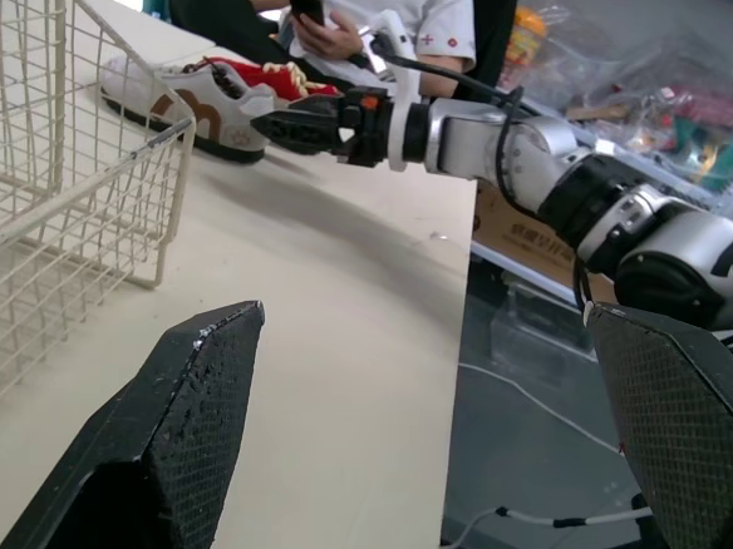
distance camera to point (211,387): 7.5 cm
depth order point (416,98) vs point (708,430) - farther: point (416,98)
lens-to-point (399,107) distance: 40.0 cm
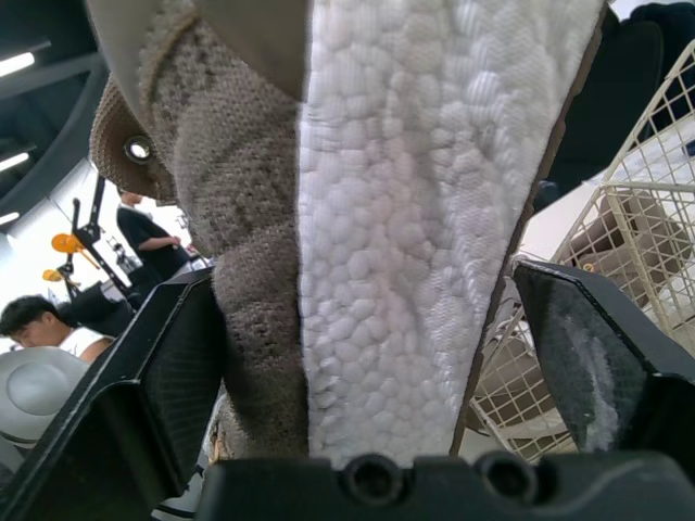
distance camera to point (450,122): 6.8 cm
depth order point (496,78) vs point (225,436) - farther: point (225,436)
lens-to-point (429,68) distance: 6.5 cm
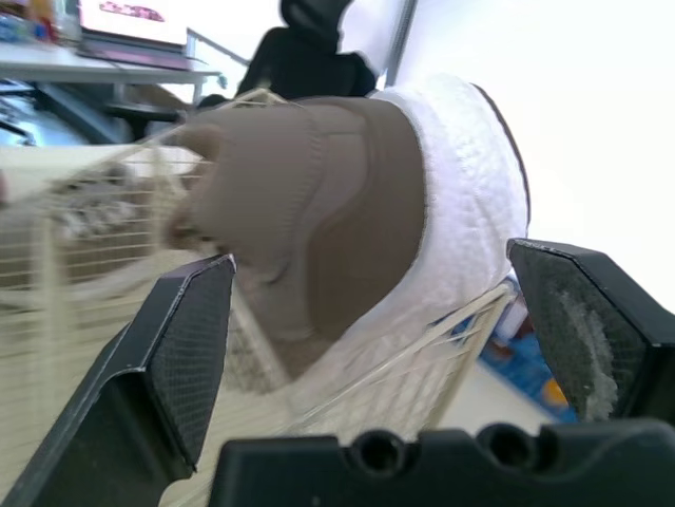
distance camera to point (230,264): 10.9 cm
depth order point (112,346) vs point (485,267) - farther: point (485,267)
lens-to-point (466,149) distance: 14.1 cm
